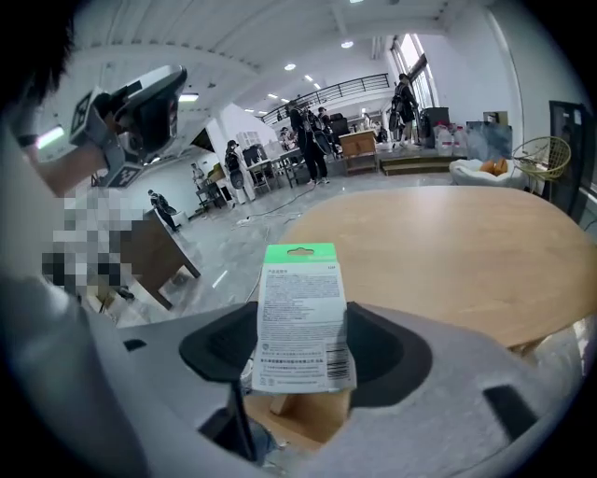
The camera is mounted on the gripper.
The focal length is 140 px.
Relative to the camera, is pixel 427,215 farther off than pixel 223,302? Return a boolean.
false
Determine whether pixel 298,126 is positioned farther from the camera than pixel 187,220. Return a boolean.
false
What depth would a depth sensor at the camera report for pixel 211,130? Use metres. Use a full sentence.
The distance between the lens and pixel 211,130 is 3.28 meters.
Which one is more distant from the lens: pixel 215,274 or pixel 256,184? Use a full sentence.
Looking at pixel 215,274 and pixel 256,184, the one further back is pixel 256,184.
